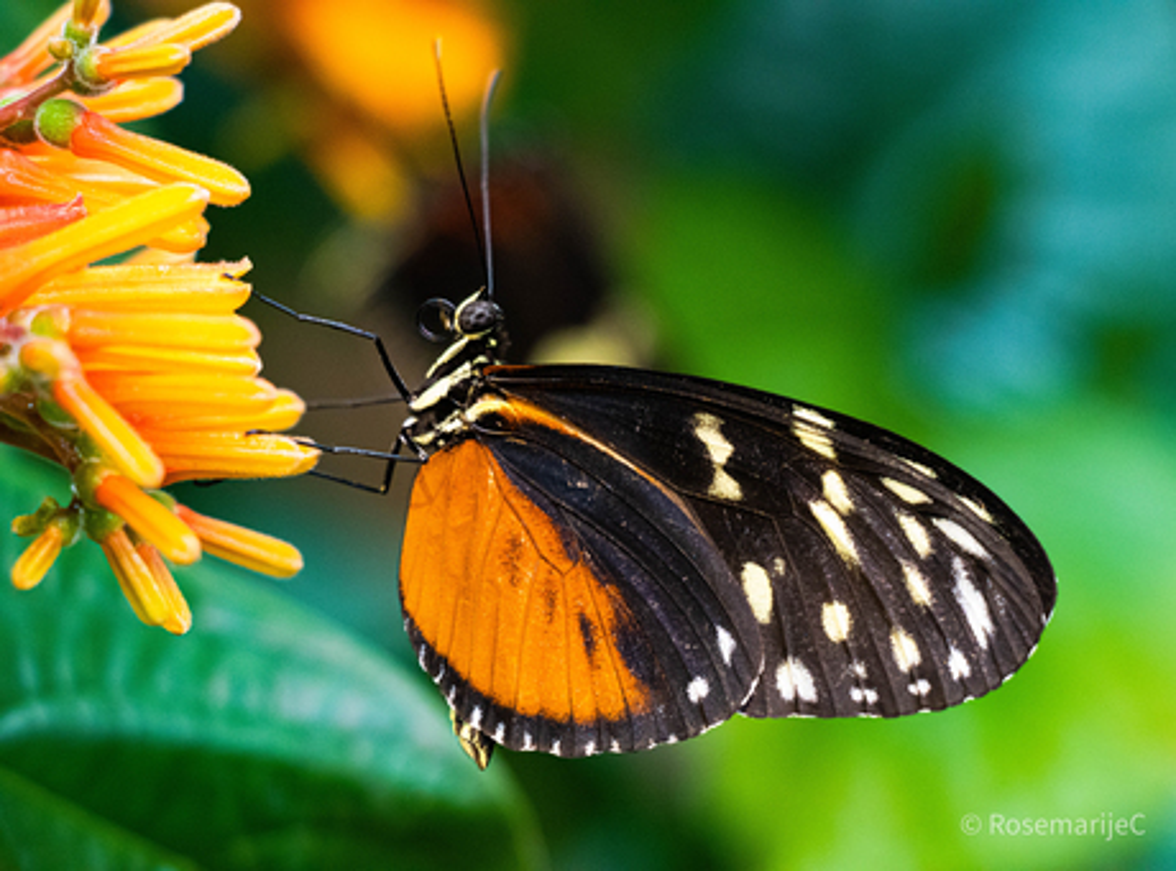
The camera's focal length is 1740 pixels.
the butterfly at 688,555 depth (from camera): 126 mm
